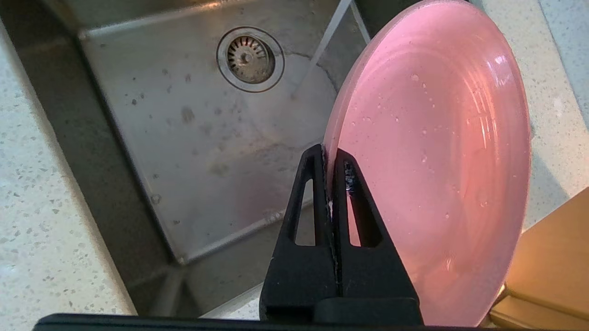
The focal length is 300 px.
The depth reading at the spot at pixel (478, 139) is 199 mm.
